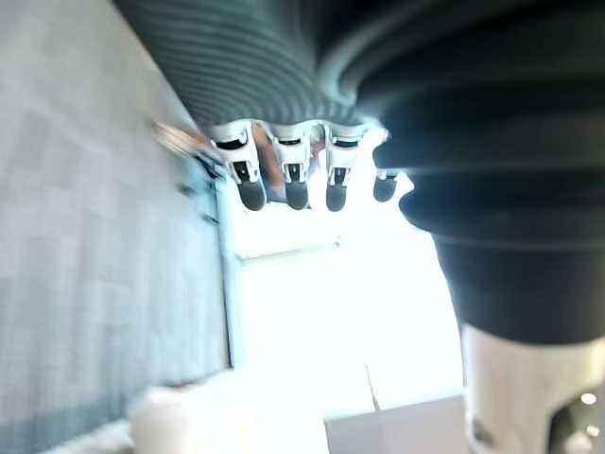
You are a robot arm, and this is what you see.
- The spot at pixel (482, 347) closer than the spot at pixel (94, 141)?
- yes
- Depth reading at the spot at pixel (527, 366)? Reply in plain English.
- I'd say 83 mm.
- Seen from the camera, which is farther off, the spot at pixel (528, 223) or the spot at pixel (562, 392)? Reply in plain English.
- The farther one is the spot at pixel (562, 392).
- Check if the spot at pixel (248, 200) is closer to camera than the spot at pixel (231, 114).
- no
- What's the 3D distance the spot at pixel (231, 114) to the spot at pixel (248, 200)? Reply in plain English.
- 83 mm
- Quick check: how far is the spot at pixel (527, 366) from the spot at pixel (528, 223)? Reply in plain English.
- It comes to 49 mm.
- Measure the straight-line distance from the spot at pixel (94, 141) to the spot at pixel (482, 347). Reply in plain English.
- About 1295 mm, straight-line.
